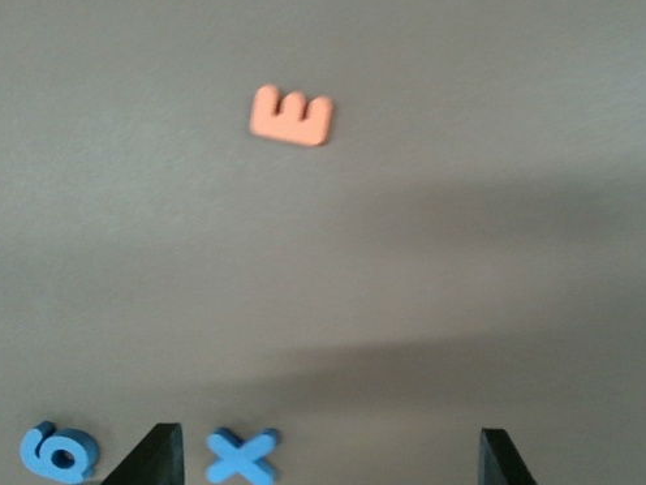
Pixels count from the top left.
Does pixel <179, 466> appear closer to the camera than pixel <67, 309> in this picture? Yes
From the camera, how far is pixel <107, 394> in millimeters? 251 mm
What is the depth value of pixel <625, 206> in millimeters? 221 mm
What distance separates pixel <515, 303> from pixel <474, 249> in millimeters? 32 mm
what depth is pixel <515, 303> at
Give it in millimeters. 230 mm
